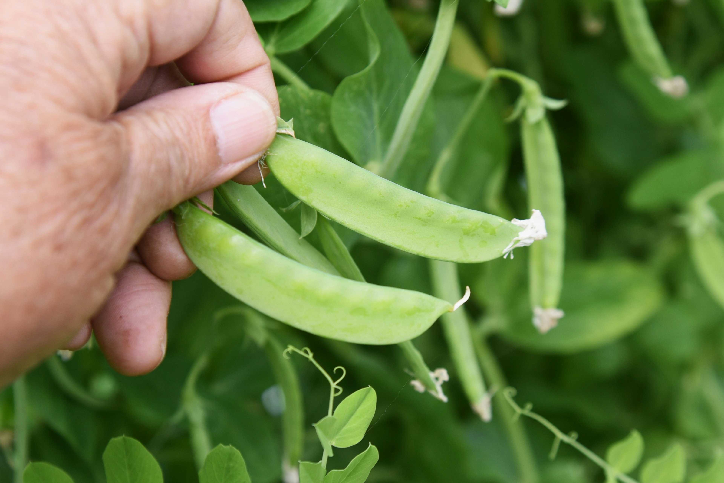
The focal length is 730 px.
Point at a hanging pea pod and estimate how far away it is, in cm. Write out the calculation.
Pixel: (302, 287)
Opposite edges: (178, 234), (421, 332)
Apparent span = √((421 − 178)² + (332 − 234)²) = 262 px
Actual span ≈ 6.1 cm
Distance from the camera = focal length × actual span / apparent span = 730 × 6.1 / 262 = 17.0 cm
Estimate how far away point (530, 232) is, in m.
0.174
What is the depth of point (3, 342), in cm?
13.8
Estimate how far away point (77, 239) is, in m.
0.146
